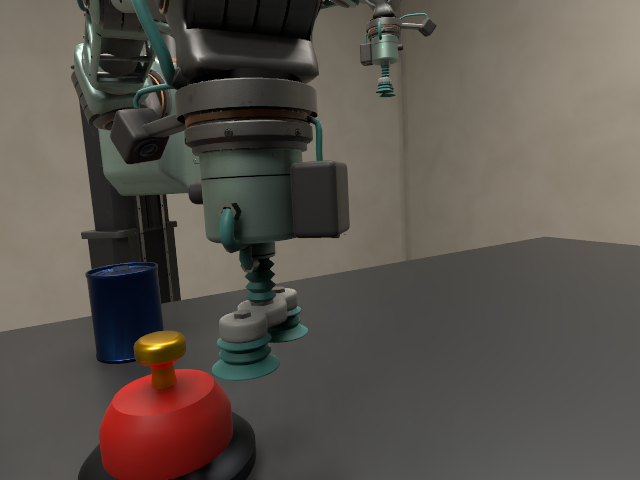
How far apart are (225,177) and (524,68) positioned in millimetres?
3062

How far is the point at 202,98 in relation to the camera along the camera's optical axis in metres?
0.19

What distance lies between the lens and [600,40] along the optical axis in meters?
2.35

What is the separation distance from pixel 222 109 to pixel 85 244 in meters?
2.89

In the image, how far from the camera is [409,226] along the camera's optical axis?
3888 millimetres

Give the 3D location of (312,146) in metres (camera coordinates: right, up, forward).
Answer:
(-0.058, 0.726, 3.408)

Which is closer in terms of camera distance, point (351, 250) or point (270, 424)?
point (270, 424)

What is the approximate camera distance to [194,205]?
301.4 centimetres

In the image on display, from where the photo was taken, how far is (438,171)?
3.50 metres

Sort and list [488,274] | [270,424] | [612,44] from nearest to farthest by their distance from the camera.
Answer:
[270,424] < [488,274] < [612,44]

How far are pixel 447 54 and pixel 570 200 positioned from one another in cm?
144.5

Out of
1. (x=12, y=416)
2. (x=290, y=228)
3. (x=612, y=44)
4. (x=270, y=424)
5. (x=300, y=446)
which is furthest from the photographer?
(x=612, y=44)

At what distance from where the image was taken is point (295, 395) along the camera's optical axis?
31.4 centimetres

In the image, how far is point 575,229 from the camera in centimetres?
258.8

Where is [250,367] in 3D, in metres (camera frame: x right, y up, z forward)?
(-0.032, -0.059, 0.203)

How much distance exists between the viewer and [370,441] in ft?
0.84

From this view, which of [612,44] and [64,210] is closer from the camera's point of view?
[612,44]

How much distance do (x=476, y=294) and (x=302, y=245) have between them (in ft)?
9.59

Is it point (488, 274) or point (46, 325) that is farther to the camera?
point (488, 274)

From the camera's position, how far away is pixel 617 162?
234.8 centimetres

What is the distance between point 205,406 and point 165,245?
97.5 centimetres

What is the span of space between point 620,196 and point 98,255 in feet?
8.29

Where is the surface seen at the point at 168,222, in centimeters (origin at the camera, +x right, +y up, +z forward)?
(-39.8, 4.6, 115.4)
